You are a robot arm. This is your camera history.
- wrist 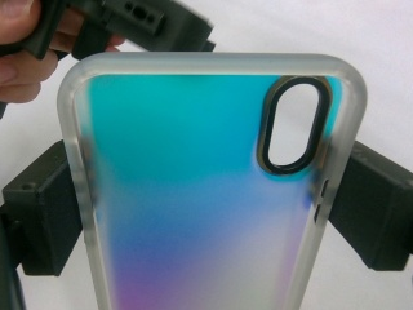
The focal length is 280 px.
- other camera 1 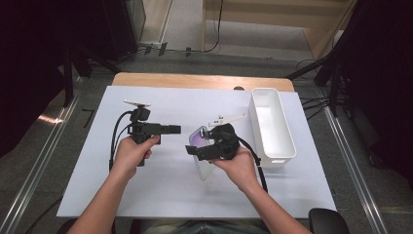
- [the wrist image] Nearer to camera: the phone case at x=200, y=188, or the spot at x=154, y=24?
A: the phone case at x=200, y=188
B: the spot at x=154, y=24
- A
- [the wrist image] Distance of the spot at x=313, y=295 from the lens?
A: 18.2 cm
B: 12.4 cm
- A
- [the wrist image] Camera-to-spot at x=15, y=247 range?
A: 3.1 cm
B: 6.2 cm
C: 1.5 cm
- B
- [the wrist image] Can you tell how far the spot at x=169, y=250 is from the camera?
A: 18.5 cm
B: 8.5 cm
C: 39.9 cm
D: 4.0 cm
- B
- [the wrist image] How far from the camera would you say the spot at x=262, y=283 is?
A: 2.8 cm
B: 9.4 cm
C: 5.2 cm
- B
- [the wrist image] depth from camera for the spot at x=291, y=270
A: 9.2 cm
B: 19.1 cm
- A
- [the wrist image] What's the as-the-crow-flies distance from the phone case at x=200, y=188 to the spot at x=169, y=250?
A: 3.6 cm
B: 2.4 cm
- B
